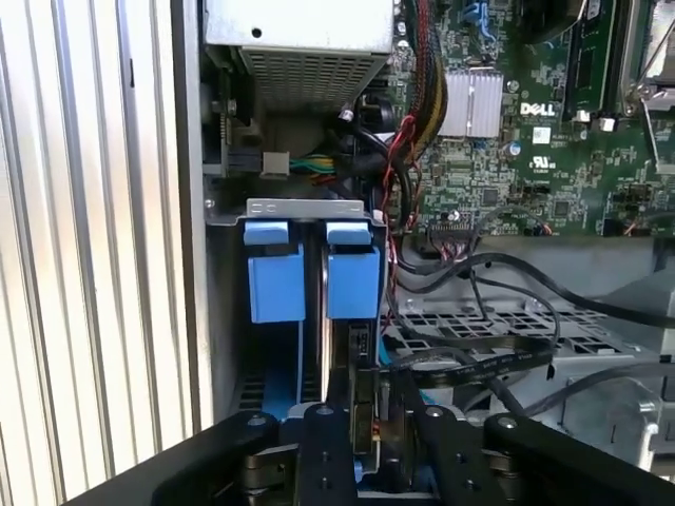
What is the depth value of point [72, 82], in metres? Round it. It's roughly 0.28 metres from the lens.
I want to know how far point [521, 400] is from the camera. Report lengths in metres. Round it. It's about 0.25 metres away.
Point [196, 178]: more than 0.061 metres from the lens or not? Yes
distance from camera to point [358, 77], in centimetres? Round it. The depth is 18 centimetres.
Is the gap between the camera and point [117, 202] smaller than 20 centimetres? No
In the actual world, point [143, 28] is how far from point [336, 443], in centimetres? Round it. About 30 centimetres.
